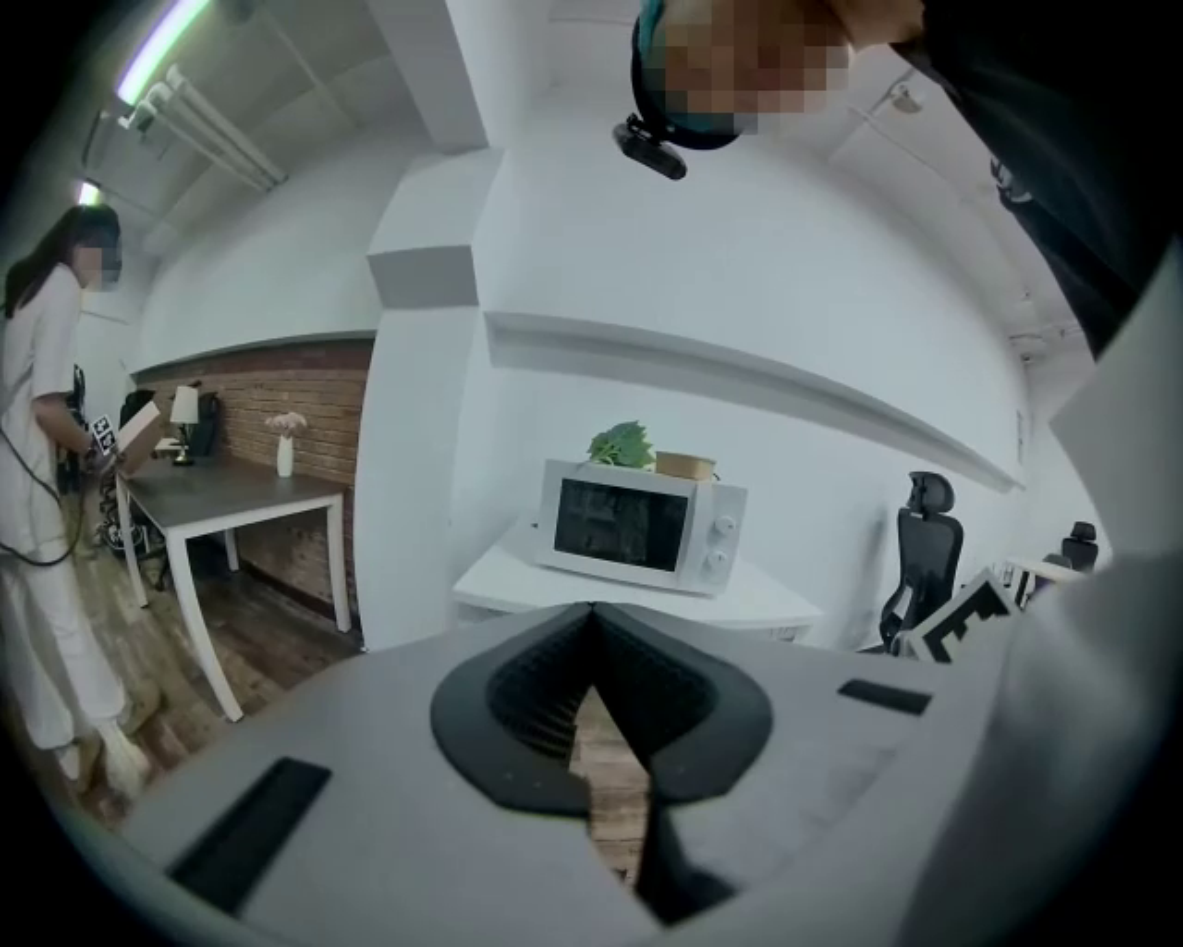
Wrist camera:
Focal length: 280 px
[request] Give me a length estimate for the microwave. Measure in millimeters. A rough figure will do.
[reply] 425 mm
[request] The microwave width, in millimeters? A rough figure will do.
[reply] 241 mm
[request] If I'm looking through this camera, how far away is the microwave, in millimeters? A rough figure will do.
[reply] 578 mm
